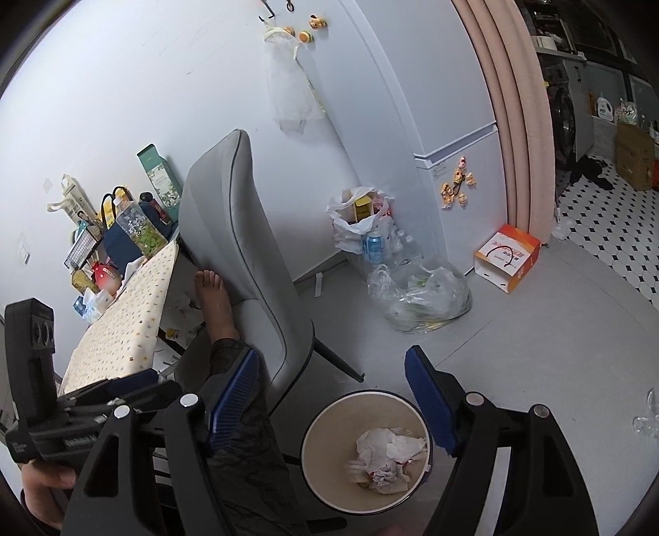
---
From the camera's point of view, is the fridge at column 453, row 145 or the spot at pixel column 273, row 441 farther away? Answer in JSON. {"answer": "fridge at column 453, row 145"}
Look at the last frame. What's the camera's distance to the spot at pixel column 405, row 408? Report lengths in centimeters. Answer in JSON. {"answer_cm": 40.2}
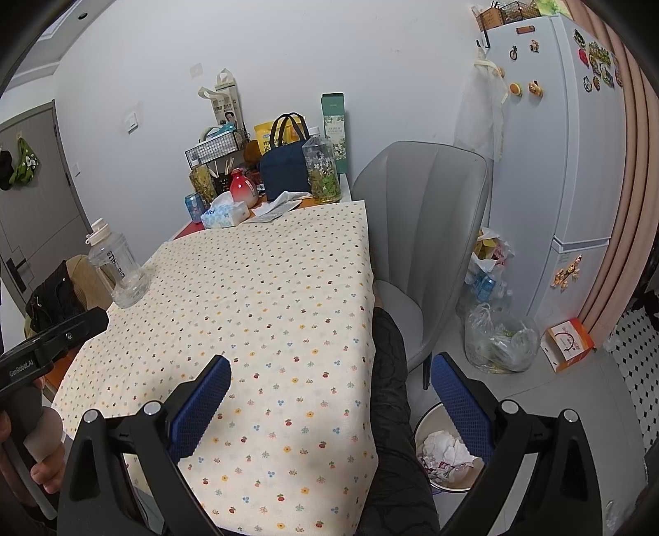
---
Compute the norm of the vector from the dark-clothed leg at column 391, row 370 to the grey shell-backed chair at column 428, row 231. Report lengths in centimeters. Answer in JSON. {"answer_cm": 38.0}
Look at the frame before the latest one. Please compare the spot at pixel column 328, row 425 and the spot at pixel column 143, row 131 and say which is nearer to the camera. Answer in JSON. {"answer": "spot at pixel column 328, row 425"}
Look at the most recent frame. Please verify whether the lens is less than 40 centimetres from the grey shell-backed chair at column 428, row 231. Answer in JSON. {"answer": false}
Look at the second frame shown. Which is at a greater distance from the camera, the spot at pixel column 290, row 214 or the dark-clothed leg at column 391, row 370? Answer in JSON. {"answer": "spot at pixel column 290, row 214"}
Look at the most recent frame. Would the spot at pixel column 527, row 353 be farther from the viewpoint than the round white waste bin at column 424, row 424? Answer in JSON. {"answer": true}
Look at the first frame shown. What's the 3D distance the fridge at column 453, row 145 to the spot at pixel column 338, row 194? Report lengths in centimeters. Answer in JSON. {"answer_cm": 64.2}
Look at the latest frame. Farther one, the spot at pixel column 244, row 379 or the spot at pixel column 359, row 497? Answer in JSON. {"answer": "spot at pixel column 244, row 379"}
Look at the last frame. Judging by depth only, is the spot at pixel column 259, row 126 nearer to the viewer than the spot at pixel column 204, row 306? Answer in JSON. {"answer": false}
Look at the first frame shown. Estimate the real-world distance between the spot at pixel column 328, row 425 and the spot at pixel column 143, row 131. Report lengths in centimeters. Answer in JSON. {"answer_cm": 124.5}
